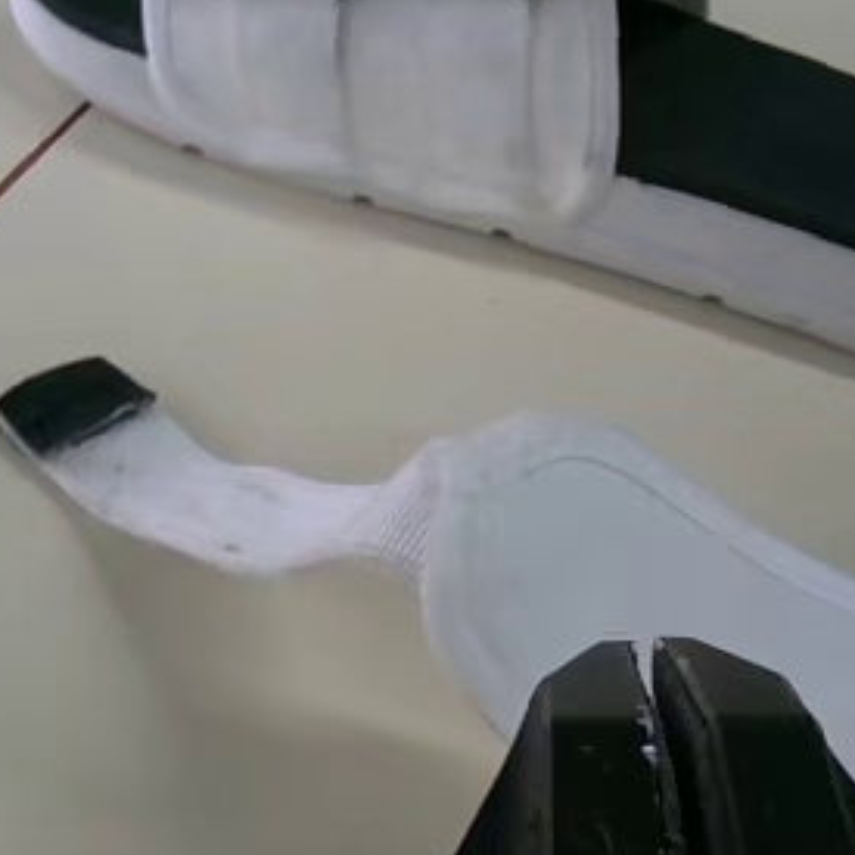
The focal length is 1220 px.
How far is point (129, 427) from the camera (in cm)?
21.6
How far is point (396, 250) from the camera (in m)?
0.27
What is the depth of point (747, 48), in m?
0.30
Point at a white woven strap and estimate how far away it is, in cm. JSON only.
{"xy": [380, 17], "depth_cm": 24.1}
